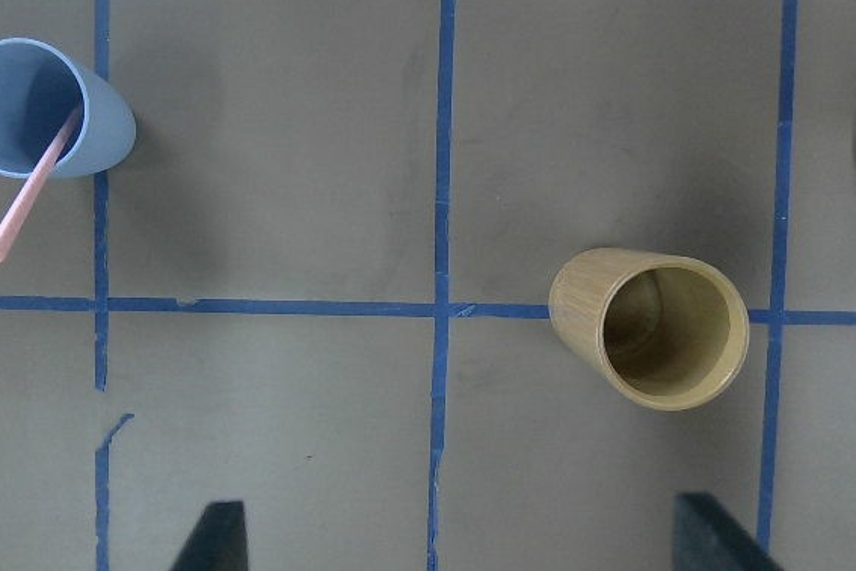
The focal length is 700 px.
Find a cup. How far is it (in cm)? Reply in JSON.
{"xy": [657, 319], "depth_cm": 48.0}
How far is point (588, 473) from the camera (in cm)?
50.5
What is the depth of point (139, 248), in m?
0.502
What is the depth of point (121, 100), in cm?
47.1
